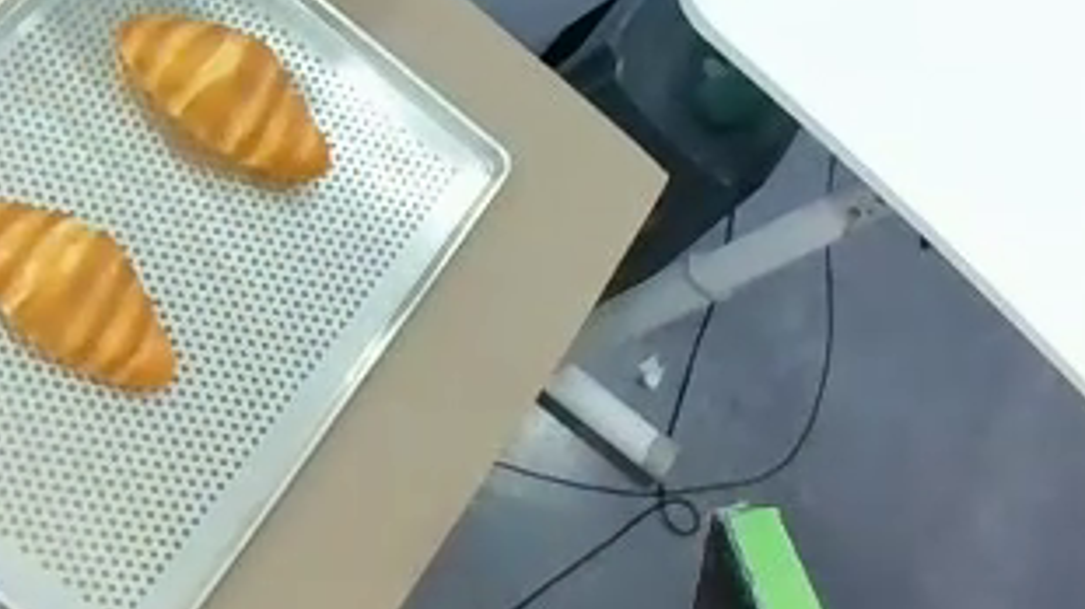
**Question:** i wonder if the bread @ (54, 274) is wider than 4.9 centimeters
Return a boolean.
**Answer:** True

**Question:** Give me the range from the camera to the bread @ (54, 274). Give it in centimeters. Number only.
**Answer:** 64.9

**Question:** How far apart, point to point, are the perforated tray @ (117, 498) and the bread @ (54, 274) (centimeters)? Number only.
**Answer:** 12.7

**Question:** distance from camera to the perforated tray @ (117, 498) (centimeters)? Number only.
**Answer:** 66.4

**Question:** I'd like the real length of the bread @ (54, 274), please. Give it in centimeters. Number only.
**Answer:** 12.8

